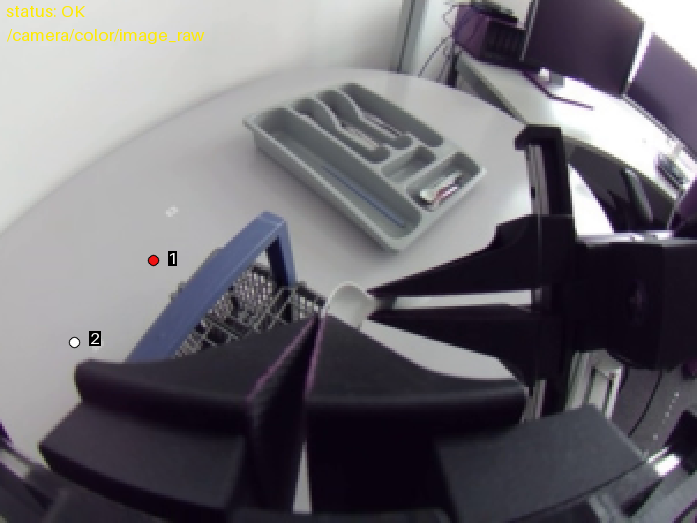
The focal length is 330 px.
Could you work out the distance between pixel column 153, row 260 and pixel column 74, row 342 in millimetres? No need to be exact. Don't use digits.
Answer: One hundred sixty-seven millimetres.
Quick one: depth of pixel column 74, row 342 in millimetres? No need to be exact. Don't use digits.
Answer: Three hundred thirteen millimetres.
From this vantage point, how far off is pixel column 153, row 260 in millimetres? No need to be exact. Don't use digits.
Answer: Four hundred three millimetres.
